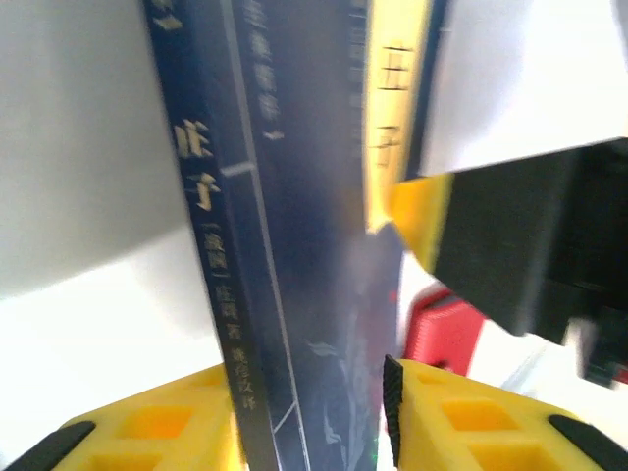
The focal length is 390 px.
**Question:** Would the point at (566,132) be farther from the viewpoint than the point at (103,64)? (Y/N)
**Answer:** Y

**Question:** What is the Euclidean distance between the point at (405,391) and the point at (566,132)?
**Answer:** 29.6 cm

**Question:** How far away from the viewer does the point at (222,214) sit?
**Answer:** 5.8 cm

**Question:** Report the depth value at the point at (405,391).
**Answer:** 7.7 cm

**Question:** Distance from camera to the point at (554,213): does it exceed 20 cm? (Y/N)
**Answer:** N

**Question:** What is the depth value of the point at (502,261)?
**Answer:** 11.9 cm

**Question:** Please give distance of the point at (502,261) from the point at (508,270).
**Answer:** 0.3 cm

